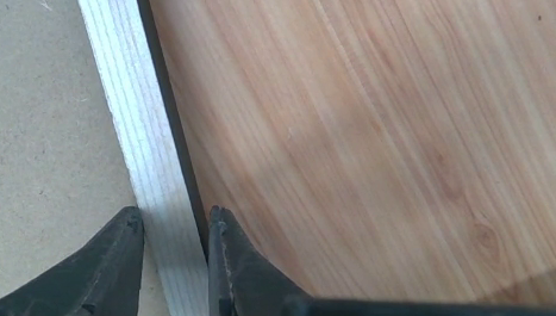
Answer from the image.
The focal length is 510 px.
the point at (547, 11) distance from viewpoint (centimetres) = 15
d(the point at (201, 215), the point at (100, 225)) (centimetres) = 3
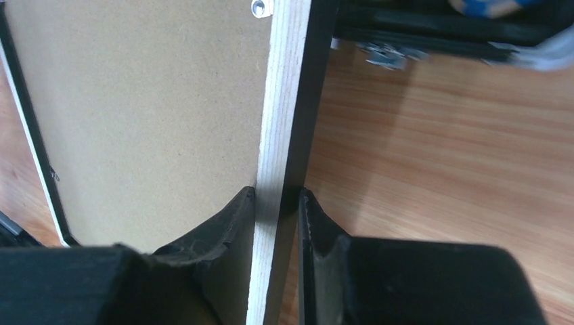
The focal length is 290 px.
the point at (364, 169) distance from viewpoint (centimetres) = 17
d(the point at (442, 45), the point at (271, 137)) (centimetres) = 8
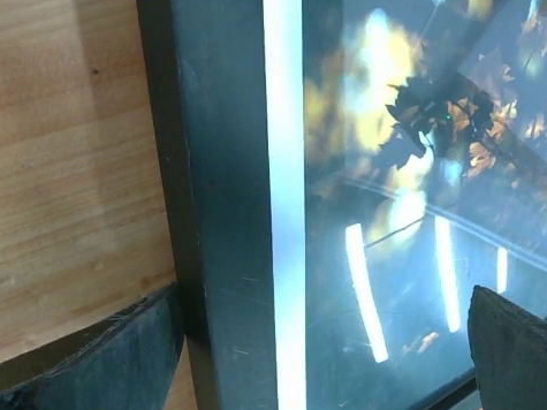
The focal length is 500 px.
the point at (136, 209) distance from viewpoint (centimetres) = 14
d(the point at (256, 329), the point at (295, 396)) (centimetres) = 4
